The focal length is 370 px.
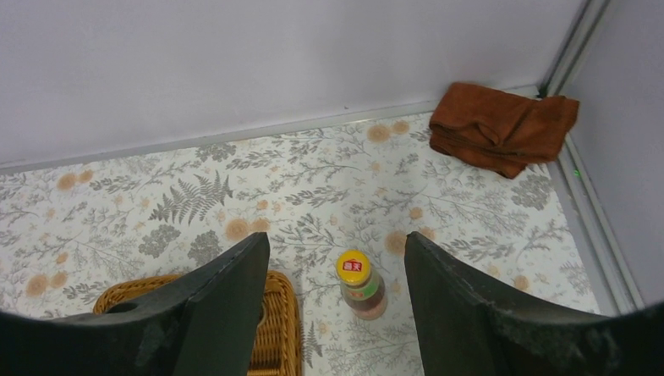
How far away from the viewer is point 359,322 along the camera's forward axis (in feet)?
1.660

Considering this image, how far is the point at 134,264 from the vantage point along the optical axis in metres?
0.608

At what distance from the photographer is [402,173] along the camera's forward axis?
1.970 feet

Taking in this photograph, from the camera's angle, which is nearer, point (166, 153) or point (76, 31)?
point (76, 31)

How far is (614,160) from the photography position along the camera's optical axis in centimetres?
49.4

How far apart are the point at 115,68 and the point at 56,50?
0.074 m

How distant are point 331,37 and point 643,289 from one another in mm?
538

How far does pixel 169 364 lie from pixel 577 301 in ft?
1.801

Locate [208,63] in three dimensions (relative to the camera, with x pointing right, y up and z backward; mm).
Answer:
(-187, 189, -557)

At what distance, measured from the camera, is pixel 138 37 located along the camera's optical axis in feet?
1.673

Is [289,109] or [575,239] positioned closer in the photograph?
[575,239]

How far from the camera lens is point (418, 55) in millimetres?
567

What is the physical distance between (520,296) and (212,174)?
641mm

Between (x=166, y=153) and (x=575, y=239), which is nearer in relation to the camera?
(x=575, y=239)

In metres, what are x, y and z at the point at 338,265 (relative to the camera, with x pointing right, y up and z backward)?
(0.007, -0.075, -0.353)

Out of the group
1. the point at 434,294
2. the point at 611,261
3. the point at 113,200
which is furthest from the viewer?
the point at 113,200

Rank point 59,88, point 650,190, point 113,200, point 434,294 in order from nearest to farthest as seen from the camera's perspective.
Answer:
point 434,294
point 650,190
point 59,88
point 113,200

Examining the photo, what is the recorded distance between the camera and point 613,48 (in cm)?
47.0

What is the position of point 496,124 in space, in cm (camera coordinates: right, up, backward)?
(25.2, 9.8, -55.7)

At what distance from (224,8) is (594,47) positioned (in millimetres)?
512

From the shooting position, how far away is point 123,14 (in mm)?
478

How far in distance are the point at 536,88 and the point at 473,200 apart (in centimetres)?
25.3

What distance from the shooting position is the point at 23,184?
2.413ft
